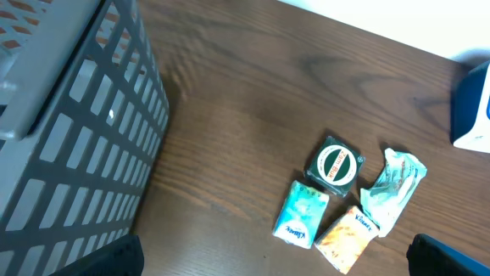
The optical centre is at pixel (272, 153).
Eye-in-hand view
Give the mint packet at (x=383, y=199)'s location relative to the fingertip point as (x, y, z) in millimeters; axes follow the camera with x right, y down, z forward.
=> (146, 28, 267)
